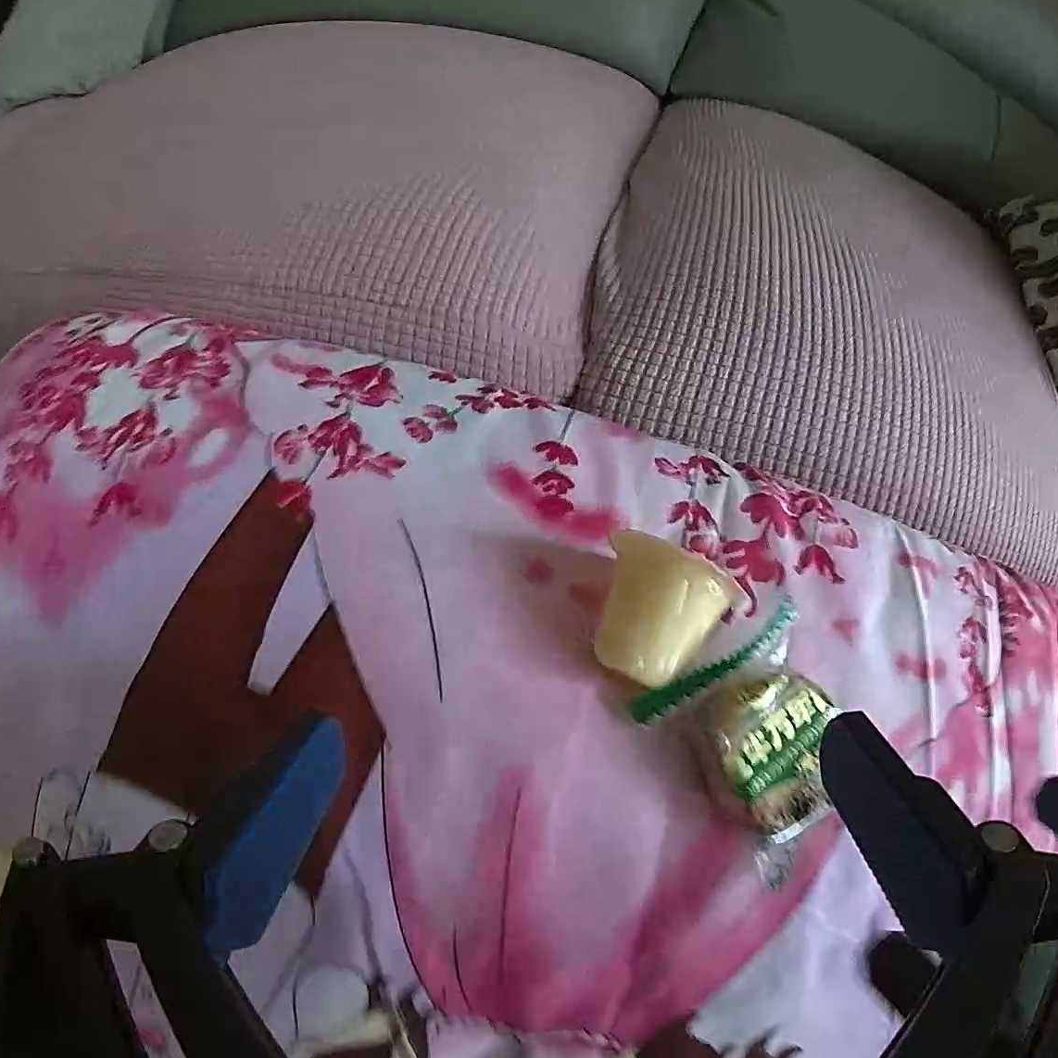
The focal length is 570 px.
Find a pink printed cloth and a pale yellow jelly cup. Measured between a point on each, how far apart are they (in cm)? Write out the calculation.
Pink printed cloth: pixel (489, 845), depth ≈ 14.6 cm
Pale yellow jelly cup: pixel (665, 618), depth ≈ 16.3 cm
Difference across the image ≈ 8.2 cm
Depth difference = 16.3 - 14.6 = 1.7 cm
Distance = sqrt(difference across the image^2 + depth difference^2) = sqrt(8.2^2 + 1.7^2) = 8.4 cm
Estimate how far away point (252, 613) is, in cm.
15.5
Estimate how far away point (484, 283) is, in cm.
27.3
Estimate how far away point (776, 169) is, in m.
0.40
